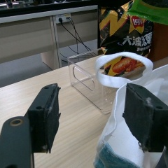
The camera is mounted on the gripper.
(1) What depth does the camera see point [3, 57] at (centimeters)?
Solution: The depth is 138.9cm.
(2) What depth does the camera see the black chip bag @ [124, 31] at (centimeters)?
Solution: The depth is 34.1cm.
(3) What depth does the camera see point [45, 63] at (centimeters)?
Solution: The depth is 211.3cm.
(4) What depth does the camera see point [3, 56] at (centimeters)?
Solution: The depth is 138.0cm.
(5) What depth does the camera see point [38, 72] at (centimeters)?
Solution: The depth is 190.7cm.
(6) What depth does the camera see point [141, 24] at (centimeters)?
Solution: The depth is 33.6cm.
